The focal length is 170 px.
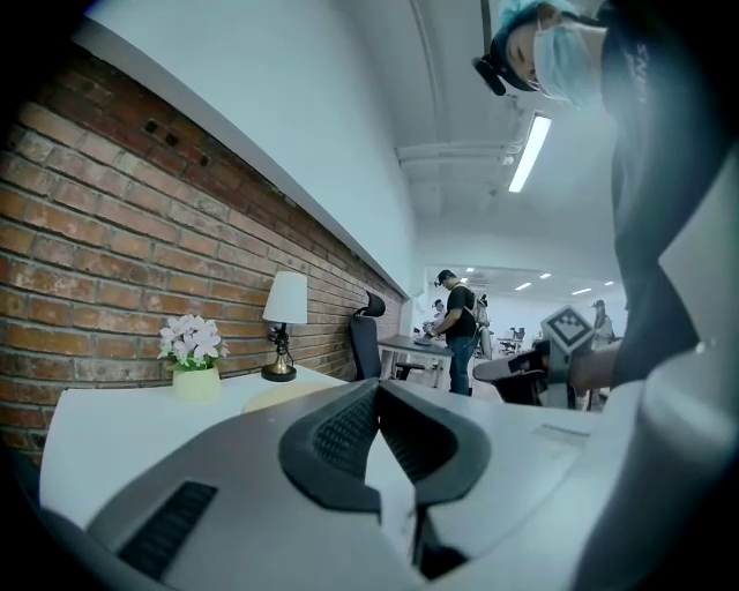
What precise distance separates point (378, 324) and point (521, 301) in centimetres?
469.1

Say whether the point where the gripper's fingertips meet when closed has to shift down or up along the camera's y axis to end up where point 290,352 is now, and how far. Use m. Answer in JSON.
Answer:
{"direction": "down", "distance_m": 0.206}

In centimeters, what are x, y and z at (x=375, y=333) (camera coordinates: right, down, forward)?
(3.1, 31.9, 147.7)

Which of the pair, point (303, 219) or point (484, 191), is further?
point (484, 191)

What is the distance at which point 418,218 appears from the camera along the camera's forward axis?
3.289 m

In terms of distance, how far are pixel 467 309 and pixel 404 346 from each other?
81.2cm

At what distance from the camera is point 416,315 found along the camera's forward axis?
133.89 inches

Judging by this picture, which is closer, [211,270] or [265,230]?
[211,270]

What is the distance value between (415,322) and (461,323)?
1.579 meters

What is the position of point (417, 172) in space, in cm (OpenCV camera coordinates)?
(66.9, -183.2, 223.2)

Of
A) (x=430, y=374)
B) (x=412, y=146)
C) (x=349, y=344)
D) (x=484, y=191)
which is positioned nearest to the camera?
(x=349, y=344)

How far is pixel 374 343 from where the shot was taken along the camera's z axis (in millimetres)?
1397

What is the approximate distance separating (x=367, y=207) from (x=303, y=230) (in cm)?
52.0

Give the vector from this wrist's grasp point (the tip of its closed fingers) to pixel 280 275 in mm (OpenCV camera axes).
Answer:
(-331, -126, 459)

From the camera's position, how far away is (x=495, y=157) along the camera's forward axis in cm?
136.6

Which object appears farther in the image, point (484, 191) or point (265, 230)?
point (484, 191)

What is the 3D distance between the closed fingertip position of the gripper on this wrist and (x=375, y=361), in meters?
1.301

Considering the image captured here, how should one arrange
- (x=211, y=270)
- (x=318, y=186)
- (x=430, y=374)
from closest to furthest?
(x=211, y=270)
(x=318, y=186)
(x=430, y=374)

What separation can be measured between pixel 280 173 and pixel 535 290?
6.037 meters

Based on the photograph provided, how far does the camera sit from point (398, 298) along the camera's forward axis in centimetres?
283.2

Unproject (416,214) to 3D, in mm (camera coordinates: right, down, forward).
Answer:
(880, -1639, 3250)

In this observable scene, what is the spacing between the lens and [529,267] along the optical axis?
7.984 ft

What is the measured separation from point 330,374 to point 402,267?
1.636m

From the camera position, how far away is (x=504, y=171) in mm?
1791

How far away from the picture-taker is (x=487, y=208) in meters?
2.675

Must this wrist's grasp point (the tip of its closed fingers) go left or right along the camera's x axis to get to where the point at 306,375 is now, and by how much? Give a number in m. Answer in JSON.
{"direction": "left", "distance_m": 0.268}

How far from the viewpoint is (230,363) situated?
1.536ft
